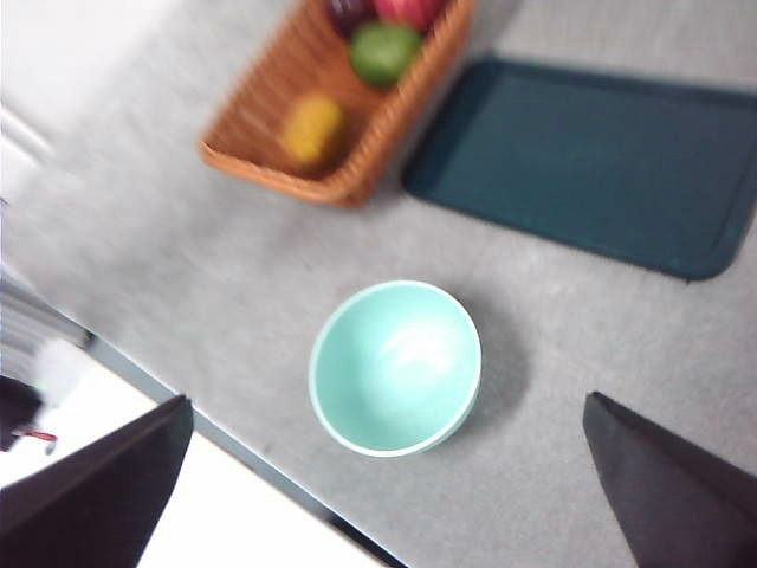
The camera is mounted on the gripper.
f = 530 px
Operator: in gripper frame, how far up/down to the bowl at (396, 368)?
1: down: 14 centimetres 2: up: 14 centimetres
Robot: 1
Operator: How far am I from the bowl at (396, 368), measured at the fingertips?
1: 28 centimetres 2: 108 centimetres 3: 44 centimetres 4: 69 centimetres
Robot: 1
